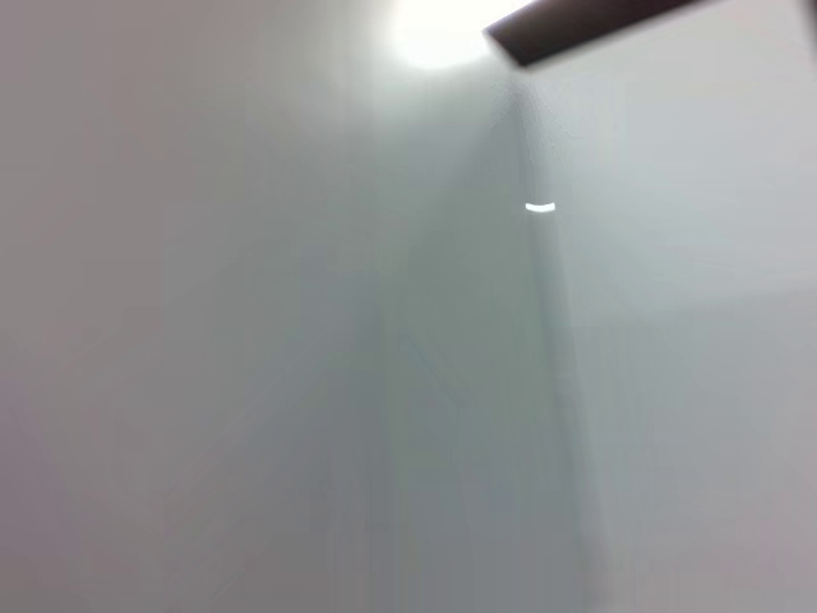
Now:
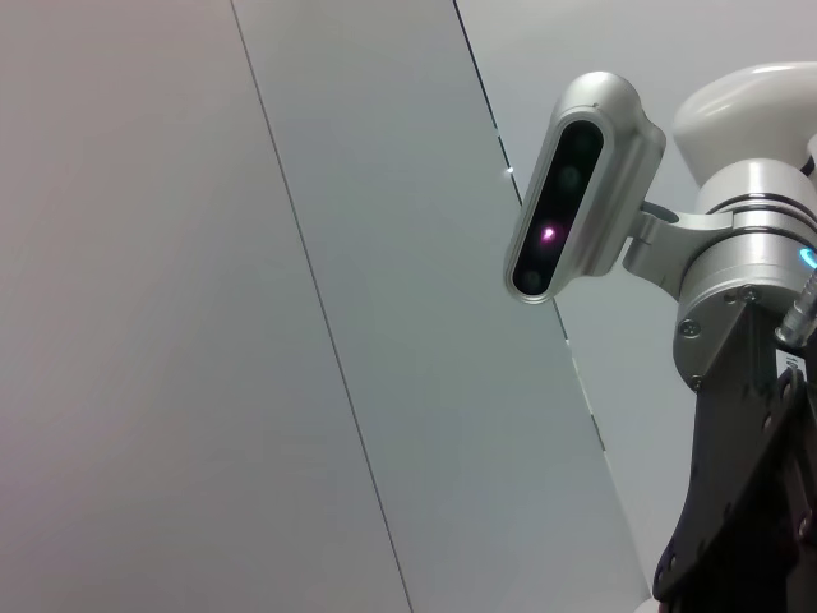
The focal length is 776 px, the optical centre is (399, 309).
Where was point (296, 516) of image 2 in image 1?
out of view
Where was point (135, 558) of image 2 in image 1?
out of view
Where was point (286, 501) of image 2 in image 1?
out of view
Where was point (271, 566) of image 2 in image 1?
out of view
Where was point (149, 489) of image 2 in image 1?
out of view
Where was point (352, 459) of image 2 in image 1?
out of view
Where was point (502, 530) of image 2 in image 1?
out of view
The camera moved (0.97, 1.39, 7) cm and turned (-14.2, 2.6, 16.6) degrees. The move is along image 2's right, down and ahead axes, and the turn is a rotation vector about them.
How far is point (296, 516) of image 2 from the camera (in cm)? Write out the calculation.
Match in image 1: out of view, so can't triangulate
Depth by eye ≈ 55.2 cm
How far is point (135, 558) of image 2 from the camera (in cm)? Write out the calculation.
Match in image 1: out of view, so can't triangulate
Depth by eye ≈ 45.8 cm
